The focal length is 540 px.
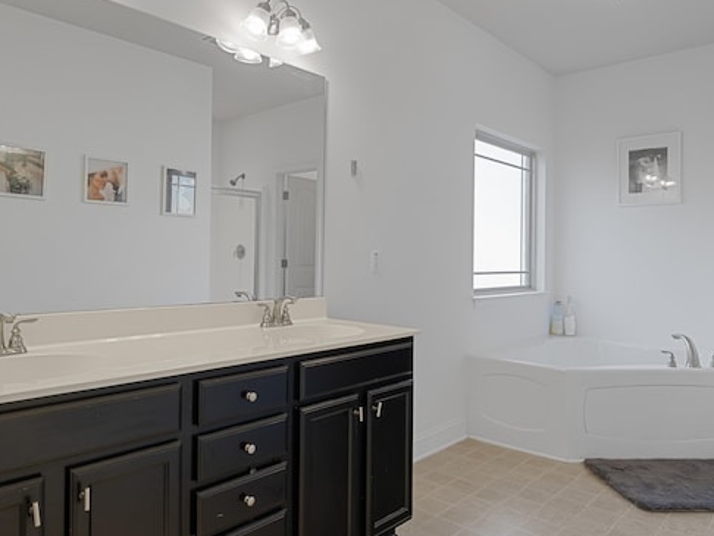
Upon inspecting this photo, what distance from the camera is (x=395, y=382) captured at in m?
2.20

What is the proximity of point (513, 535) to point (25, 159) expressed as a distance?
2377mm

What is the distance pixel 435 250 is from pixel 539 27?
68.5 inches

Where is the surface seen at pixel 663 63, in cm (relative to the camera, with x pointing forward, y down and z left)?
(417, -156, -233)

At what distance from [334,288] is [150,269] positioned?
961 millimetres

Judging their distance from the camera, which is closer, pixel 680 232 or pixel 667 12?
pixel 667 12

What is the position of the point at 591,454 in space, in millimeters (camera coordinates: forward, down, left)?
(3203, 1093, -1370)

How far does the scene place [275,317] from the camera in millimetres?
2365

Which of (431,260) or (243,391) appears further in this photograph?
(431,260)

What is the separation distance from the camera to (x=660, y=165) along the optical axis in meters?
4.21

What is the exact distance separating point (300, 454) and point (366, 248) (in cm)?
131

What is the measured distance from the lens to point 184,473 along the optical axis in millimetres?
1480

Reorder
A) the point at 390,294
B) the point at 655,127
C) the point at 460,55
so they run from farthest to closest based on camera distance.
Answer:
the point at 655,127 → the point at 460,55 → the point at 390,294

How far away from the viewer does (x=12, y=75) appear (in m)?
1.62

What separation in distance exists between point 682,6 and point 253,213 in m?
3.01

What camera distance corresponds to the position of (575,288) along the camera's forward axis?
4.63 metres

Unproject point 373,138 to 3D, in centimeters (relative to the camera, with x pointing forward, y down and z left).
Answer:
(290, -70, -9)

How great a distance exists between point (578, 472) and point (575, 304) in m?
1.87

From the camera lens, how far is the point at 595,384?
3.19 m

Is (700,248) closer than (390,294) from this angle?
No

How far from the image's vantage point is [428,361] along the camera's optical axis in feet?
10.8

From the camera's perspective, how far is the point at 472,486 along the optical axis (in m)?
2.85

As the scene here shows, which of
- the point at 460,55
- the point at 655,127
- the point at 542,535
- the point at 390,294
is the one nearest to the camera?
the point at 542,535
